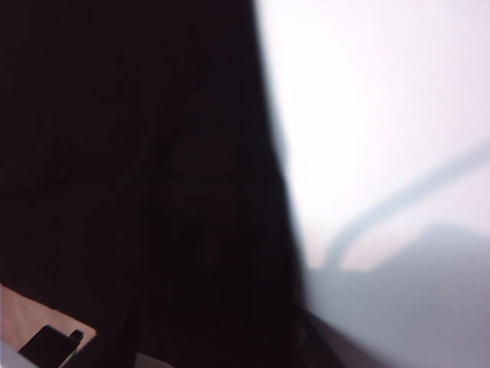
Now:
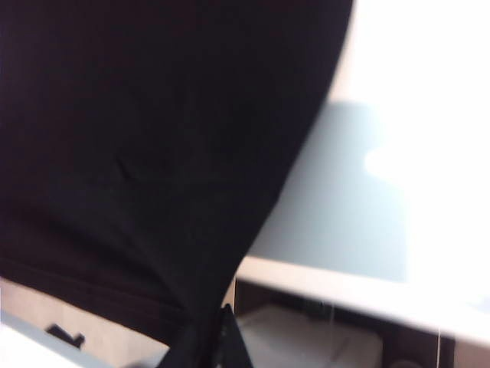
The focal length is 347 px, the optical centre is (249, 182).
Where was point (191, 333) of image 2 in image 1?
on the gripper
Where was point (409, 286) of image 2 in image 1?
out of view
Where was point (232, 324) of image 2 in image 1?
on the gripper
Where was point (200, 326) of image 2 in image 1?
on the gripper
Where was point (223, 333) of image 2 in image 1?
on the gripper
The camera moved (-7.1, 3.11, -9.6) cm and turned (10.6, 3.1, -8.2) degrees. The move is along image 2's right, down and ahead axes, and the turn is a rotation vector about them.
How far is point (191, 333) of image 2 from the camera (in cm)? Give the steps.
In image 1: it moves with the camera, so can't triangulate
Estimated depth ≈ 8.3 cm
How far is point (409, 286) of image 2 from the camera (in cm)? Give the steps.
In image 1: out of view, so can't triangulate
Estimated depth ≈ 18.4 cm
